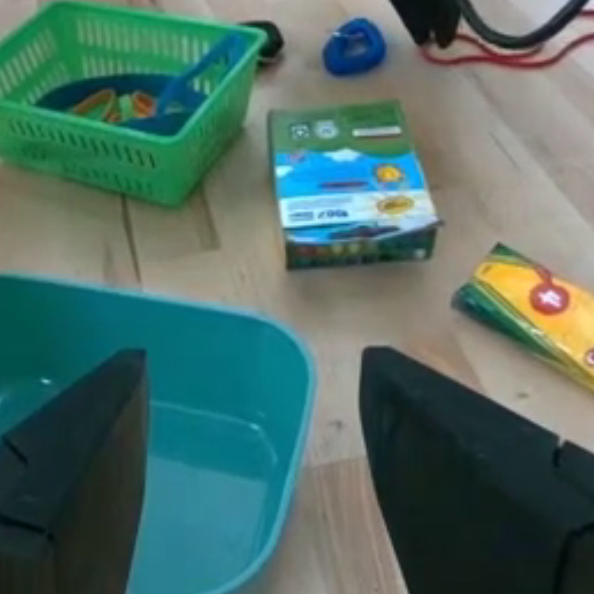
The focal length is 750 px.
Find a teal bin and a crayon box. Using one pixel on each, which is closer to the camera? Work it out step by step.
Teal bin: at (12, 332), depth: about 30.8 cm
Crayon box: at (355, 206), depth: about 35.2 cm
Depths: 30.8 < 35.2
Closer: teal bin
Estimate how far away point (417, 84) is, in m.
0.464
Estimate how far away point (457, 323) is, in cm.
33.0
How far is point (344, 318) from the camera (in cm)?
33.9
